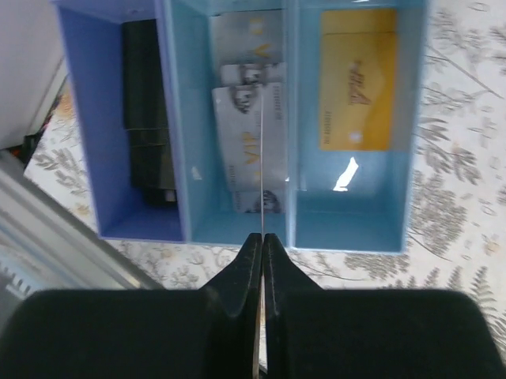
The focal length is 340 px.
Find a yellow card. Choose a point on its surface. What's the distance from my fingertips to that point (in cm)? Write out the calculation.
Where the fingertips would meet: pixel (265, 236), depth ≈ 14.9 cm
Yellow card: pixel (358, 53), depth ≈ 25.0 cm
Forward = object depth - fingertip depth = 25.0 - 14.9 = 10.1 cm
Right of the fingertips ≈ 6.7 cm
Down from the fingertips ≈ -12.2 cm
Distance = √(forward² + right² + down²) = √(10.1² + 6.7² + (-12.2)²) = 17.2 cm
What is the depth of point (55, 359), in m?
0.029
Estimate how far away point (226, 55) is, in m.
0.262
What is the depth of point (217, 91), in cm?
26.0
